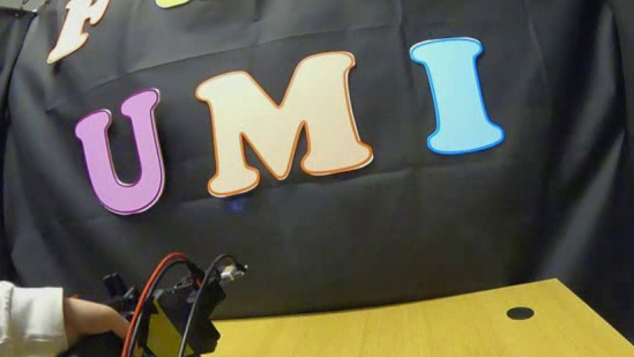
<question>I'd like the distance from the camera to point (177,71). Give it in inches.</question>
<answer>33.3 in.</answer>
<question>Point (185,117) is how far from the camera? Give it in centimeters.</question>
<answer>Looks like 84.0 cm.</answer>
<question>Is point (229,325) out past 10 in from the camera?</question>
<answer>Yes</answer>
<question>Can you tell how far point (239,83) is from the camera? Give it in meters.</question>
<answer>I'd estimate 0.824 m.</answer>
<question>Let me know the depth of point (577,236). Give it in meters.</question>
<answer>About 0.696 m from the camera.</answer>
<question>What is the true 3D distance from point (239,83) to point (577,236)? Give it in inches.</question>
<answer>Around 35.0 in.</answer>
